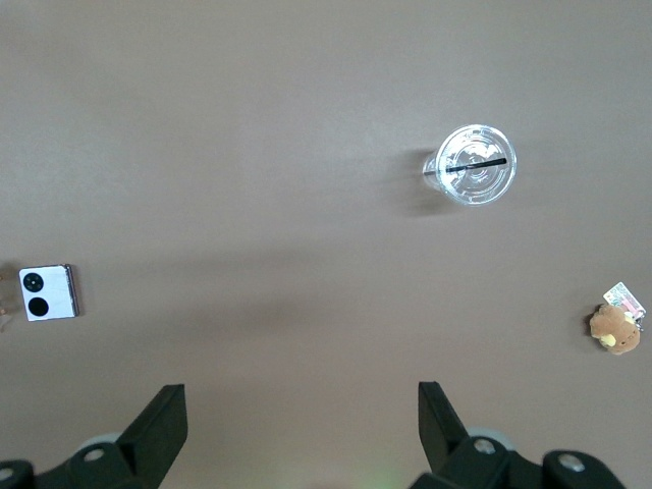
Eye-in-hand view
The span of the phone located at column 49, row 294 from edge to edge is 0.079 metres.
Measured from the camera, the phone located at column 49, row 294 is 0.613 metres away.
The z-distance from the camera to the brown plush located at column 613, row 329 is 0.620 metres.
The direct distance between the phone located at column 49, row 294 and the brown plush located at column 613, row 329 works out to 0.894 metres.
